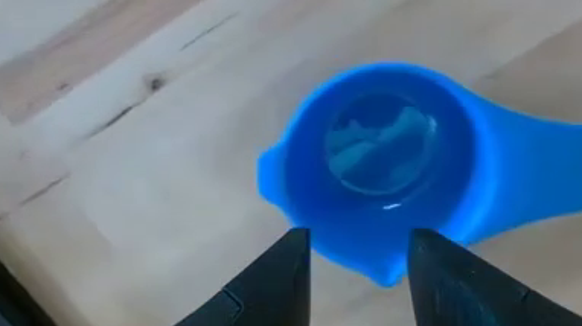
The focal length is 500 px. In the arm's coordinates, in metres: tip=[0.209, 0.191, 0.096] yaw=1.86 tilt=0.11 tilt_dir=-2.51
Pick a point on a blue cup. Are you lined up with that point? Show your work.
Blue cup: pixel (402, 156)
Spot straight below the gripper: (354, 152)
Gap right in the picture ≈ 0.020 m
Gap up in the picture ≈ -0.002 m
Picture right, in the arm's axes = (cos(yaw), sin(yaw)) = (cos(1.86), sin(1.86)) = (-0.285, 0.958)
Picture up, in the arm's axes = (-sin(yaw), cos(yaw)) = (-0.958, -0.285)
Move = gap right × picture right + gap up × picture up = 0.020 × (-0.285, 0.958) + (-0.002) × (-0.958, -0.285) = (-0.004, 0.020) m
Target = tip + move = (0.209, 0.191) + (-0.004, 0.020) = (0.205, 0.211) m
Distance to move = √((-0.004)² + 0.020²) = 0.02040 m
Lined up (within 0.02 m)? 0.02040 ≥ 0.02, so no
